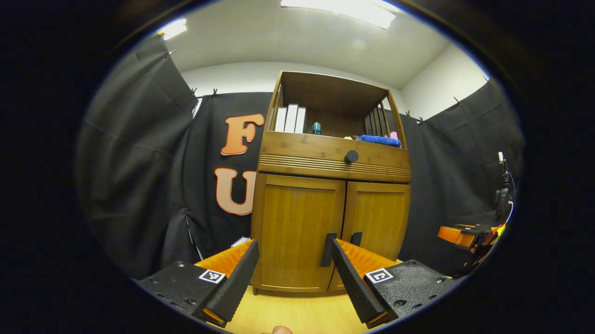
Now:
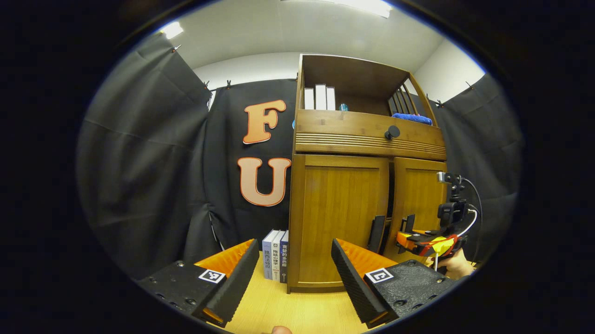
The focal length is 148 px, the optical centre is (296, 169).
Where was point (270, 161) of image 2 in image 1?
[244, 173]
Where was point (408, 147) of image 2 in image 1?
[367, 170]
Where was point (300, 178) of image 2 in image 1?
[261, 195]
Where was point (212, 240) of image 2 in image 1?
[188, 242]
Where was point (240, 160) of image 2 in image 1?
[217, 170]
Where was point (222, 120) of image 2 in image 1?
[204, 129]
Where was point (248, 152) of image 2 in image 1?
[225, 163]
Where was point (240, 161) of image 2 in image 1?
[217, 171]
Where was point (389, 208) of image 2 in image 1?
[342, 225]
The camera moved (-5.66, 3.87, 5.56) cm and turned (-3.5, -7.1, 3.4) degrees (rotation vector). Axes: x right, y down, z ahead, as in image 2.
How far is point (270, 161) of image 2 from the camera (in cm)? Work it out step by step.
In image 1: (244, 173)
Lens distortion: small
With the camera's turn undone = (244, 173) rotated by (3.5, 7.1, -3.4) degrees = (264, 166)
Parallax in x = 264 - 270 = -6 px, too small to triangulate
Estimated depth ≈ 80.4 cm
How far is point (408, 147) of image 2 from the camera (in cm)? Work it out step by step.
In image 1: (367, 170)
Lens distortion: too large to triangulate
Estimated depth ≈ 36.1 cm
